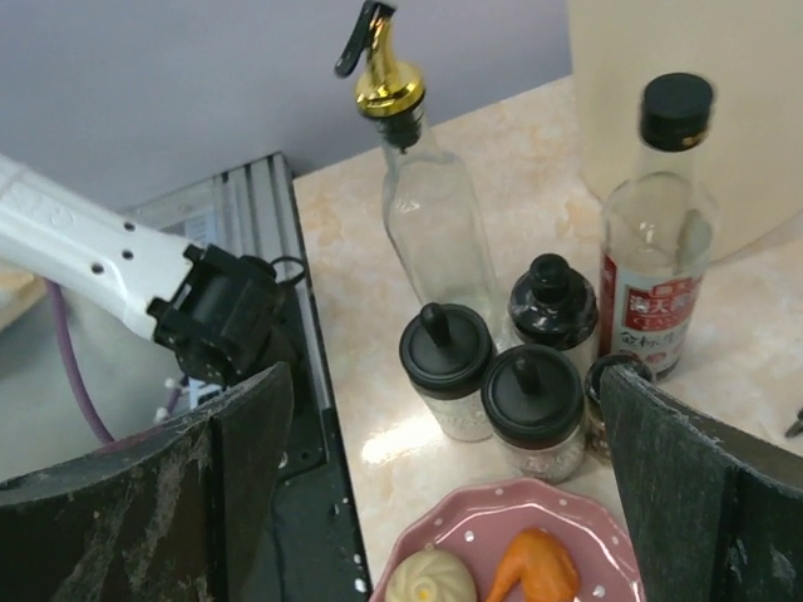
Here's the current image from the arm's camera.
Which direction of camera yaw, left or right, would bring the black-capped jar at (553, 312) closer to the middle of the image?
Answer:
right
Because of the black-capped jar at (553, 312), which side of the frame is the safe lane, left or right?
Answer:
left
